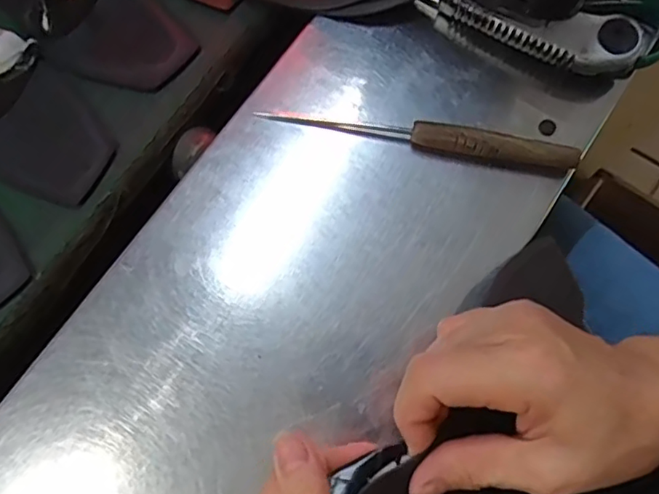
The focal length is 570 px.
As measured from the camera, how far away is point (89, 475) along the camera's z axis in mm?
305

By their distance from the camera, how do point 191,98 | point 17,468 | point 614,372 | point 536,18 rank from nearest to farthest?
point 614,372 < point 17,468 < point 536,18 < point 191,98

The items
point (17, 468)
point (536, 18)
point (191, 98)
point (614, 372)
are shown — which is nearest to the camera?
point (614, 372)

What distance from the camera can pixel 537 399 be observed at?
0.219m

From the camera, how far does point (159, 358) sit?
0.323 meters

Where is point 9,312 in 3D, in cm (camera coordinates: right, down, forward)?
(-19.7, 4.0, 35.2)

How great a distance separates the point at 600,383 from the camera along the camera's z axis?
223 millimetres

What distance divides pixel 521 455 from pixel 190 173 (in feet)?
0.805

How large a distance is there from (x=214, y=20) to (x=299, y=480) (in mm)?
315

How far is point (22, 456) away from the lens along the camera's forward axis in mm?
310

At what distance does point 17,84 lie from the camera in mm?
393

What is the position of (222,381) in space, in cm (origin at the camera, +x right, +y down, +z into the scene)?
(-6.0, 7.5, 31.9)

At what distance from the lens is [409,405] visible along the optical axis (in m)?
0.235

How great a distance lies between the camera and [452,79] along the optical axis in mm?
373

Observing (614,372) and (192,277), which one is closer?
(614,372)

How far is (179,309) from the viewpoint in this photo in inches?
13.02

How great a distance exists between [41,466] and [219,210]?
171 mm

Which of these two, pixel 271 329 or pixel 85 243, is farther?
pixel 85 243

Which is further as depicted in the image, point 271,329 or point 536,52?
point 536,52

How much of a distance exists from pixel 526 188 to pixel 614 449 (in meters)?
0.176

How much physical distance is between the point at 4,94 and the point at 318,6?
8.73 inches

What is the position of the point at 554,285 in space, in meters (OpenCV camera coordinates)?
(0.133, 0.023, 0.338)

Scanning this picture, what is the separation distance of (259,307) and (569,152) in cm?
20.6
